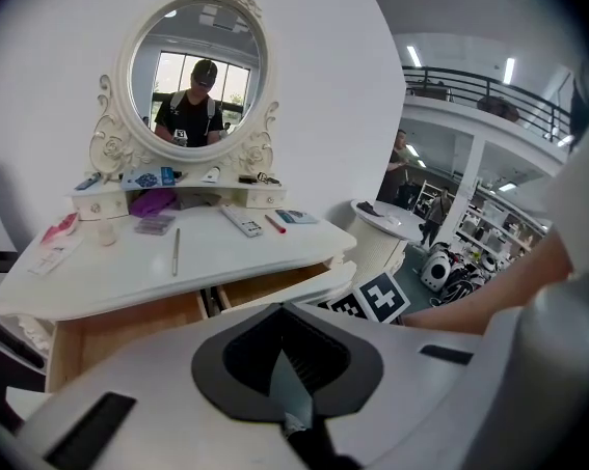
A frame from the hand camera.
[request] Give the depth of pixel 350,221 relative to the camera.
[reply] about 1370 millimeters
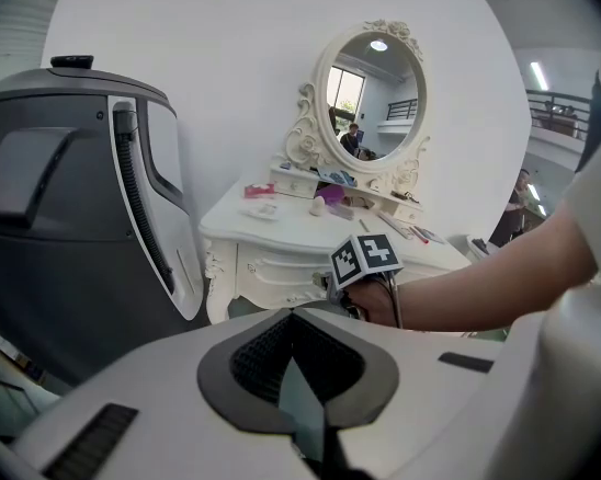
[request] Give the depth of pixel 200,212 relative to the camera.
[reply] about 699 millimeters
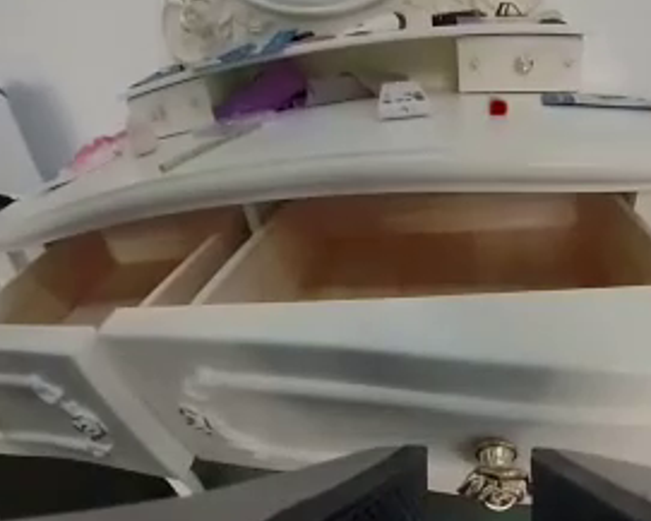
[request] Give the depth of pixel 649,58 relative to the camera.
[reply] about 389 millimeters
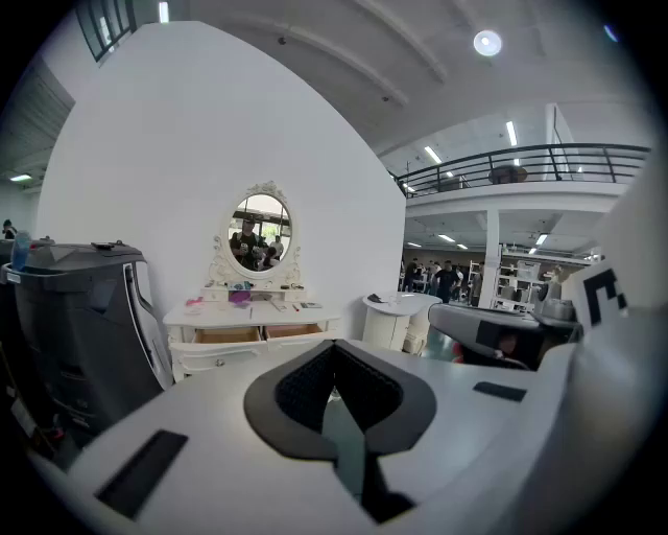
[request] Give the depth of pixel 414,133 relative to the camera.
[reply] about 3538 millimeters
